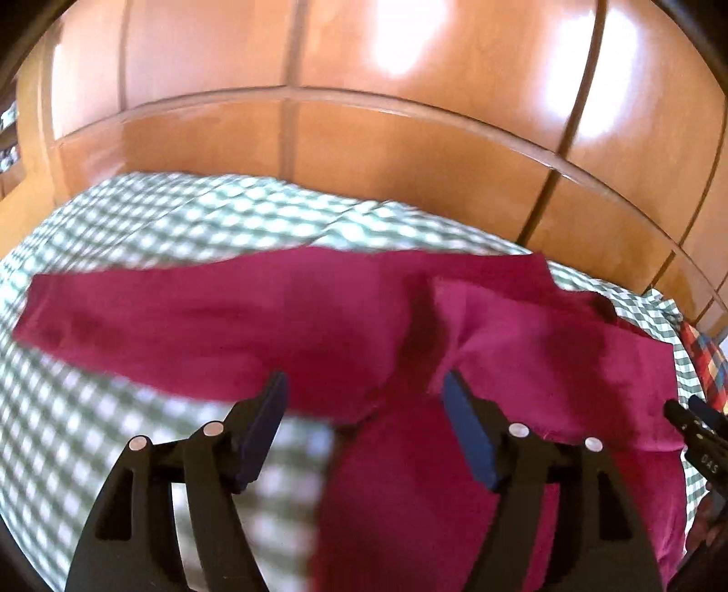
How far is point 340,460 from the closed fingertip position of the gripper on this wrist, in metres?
0.049

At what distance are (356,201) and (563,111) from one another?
1.100ft

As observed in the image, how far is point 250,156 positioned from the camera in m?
0.376

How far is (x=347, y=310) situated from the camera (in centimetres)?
20.4

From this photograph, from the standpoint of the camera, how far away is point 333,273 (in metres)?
0.224

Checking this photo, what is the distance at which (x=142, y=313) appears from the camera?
0.595 feet

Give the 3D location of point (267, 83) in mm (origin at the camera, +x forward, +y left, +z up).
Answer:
(289, 133, 315)

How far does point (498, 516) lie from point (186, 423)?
17.6 cm

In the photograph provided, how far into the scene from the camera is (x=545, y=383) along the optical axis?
0.169 m

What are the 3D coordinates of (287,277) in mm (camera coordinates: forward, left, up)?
(218, 59, 23)

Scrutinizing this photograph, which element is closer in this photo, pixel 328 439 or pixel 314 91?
pixel 328 439

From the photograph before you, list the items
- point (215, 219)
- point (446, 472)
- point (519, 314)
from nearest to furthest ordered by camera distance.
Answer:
point (446, 472) → point (519, 314) → point (215, 219)

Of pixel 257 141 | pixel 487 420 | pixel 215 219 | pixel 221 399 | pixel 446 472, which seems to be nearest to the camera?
pixel 487 420

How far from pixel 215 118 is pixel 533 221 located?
1.746 ft

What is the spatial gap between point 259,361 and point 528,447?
6.21 inches

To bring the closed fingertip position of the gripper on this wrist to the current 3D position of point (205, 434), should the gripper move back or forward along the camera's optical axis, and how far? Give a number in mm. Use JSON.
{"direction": "back", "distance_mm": 62}

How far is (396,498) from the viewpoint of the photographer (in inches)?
4.54

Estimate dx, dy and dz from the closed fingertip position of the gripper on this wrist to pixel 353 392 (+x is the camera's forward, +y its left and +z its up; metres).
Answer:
(0.035, 0.005, -0.018)

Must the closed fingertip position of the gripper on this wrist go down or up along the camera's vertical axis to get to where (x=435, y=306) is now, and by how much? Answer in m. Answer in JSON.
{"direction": "up", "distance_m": 0.034}

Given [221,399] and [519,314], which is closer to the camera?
[221,399]

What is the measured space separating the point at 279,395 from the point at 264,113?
0.404m

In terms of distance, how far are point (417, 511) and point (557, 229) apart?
1.490 feet

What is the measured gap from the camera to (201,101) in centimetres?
30.5

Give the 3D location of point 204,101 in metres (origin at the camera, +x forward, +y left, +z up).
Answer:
(0.305, 0.248, 0.324)

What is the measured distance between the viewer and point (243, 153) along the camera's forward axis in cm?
37.1

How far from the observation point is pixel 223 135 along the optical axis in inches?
13.75
